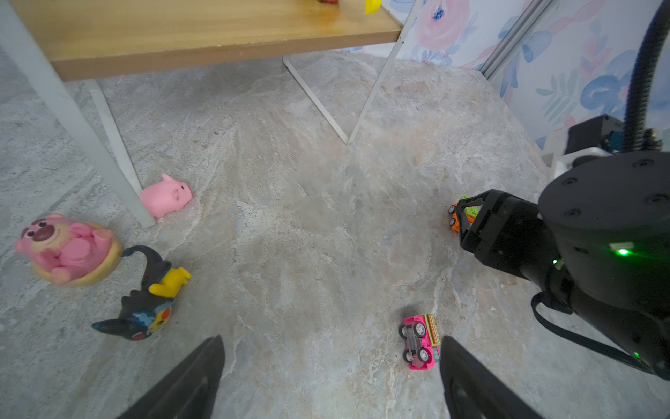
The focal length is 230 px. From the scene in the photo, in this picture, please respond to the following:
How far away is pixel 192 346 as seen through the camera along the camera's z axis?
210 mm

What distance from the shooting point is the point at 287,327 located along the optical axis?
0.237 meters

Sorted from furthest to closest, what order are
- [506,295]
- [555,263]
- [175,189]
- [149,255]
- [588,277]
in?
[506,295]
[175,189]
[149,255]
[555,263]
[588,277]

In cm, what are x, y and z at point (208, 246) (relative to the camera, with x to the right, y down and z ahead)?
(-13.0, 3.2, 25.3)

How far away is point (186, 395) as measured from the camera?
0.071 m

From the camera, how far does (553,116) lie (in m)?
0.580

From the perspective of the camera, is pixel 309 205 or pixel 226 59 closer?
pixel 226 59

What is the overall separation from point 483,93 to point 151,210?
741 millimetres

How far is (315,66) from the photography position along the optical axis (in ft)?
1.497

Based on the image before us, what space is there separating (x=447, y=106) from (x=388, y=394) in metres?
0.530

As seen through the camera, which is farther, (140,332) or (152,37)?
(140,332)

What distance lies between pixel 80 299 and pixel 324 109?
0.373m

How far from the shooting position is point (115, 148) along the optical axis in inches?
10.71

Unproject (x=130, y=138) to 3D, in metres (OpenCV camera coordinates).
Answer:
(-0.242, -0.086, 0.285)

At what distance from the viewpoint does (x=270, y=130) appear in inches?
13.82

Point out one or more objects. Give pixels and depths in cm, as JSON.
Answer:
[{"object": "pink pig", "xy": [166, 196], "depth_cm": 24.0}, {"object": "pink car", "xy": [421, 340], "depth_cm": 24.1}]

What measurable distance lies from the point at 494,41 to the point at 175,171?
82.1 cm

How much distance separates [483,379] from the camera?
0.226ft
